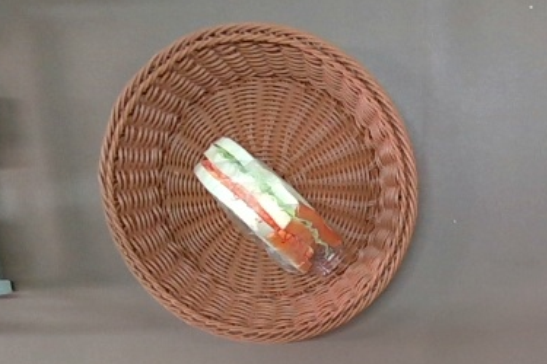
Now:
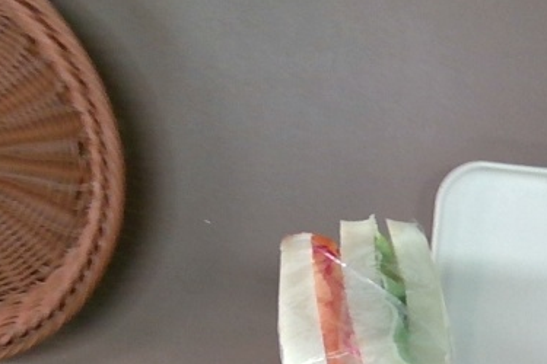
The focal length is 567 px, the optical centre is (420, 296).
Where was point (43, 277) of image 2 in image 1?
[341, 271]
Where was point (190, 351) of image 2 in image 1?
[442, 320]
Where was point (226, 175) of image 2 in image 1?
[469, 186]
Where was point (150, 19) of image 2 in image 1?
[416, 80]
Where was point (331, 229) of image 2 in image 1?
[545, 219]
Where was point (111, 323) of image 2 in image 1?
[385, 303]
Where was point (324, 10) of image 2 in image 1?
[536, 62]
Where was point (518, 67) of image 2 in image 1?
out of view
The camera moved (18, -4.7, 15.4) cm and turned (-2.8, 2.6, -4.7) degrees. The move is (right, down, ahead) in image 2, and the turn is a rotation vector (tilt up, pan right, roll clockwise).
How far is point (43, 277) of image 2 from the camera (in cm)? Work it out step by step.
Match in image 1: (341, 271)
Lens distortion: small
Without the rotation = (341, 271) rotated by (2.8, -2.6, 4.7) degrees = (318, 235)
Parallax in x = 318 - 43 = 275 px
Pixels from centre = 318 - 420 = -102 px
Depth = (focal length · move right - pixels from centre · move ahead) / parallax = (567 · 18 - (-102) · 15.4) / 275 = (10206 - (-1570.8)) / 275 = 11776.8 / 275 = 42.8 cm
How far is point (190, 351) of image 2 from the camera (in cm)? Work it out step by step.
Match in image 1: (442, 320)
Lens distortion: small
Without the rotation = (442, 320) rotated by (2.8, -2.6, 4.7) degrees = (415, 293)
Parallax in x = 415 - 190 = 225 px
Pixels from centre = 415 - 420 = -5 px
Depth = (focal length · move right - pixels from centre · move ahead) / parallax = (567 · 18 - (-5) · 15.4) / 225 = (10206 - (-77)) / 225 = 10283 / 225 = 45.7 cm
